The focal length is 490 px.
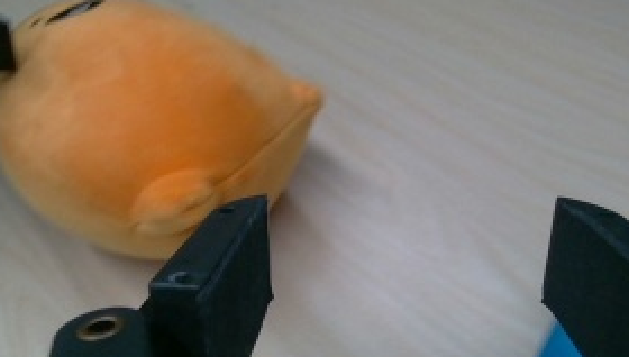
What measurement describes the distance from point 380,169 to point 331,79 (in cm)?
10.4

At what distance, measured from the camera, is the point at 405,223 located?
10.06 inches

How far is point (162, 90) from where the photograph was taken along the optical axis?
196 mm

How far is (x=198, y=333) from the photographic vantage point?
0.066m

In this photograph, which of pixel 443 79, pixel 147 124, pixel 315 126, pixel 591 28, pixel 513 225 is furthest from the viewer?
pixel 591 28

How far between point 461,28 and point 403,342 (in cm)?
29.7

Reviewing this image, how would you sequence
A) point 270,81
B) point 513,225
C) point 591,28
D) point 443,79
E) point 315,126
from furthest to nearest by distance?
point 591,28 > point 443,79 > point 315,126 > point 513,225 > point 270,81

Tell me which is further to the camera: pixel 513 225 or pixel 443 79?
pixel 443 79

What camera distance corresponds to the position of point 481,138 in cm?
30.0

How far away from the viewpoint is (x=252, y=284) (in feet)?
0.285

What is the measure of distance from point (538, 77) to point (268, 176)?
0.234m

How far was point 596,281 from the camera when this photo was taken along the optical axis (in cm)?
7.9

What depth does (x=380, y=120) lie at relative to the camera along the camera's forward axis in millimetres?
322

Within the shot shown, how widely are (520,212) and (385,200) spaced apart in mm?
73

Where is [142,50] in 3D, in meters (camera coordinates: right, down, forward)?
(-0.067, -0.050, 0.200)

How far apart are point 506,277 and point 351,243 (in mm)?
78

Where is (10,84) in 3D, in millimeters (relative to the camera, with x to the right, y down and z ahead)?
(-119, -37, 205)

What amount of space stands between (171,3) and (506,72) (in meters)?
0.317

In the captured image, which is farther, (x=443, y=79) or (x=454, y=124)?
(x=443, y=79)

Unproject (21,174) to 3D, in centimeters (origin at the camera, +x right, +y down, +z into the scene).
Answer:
(-11.6, -0.2, 20.5)

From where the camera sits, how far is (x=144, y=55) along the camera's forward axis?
20.0 centimetres

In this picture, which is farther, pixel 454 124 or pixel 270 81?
pixel 454 124

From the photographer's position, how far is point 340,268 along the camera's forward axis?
9.39 inches
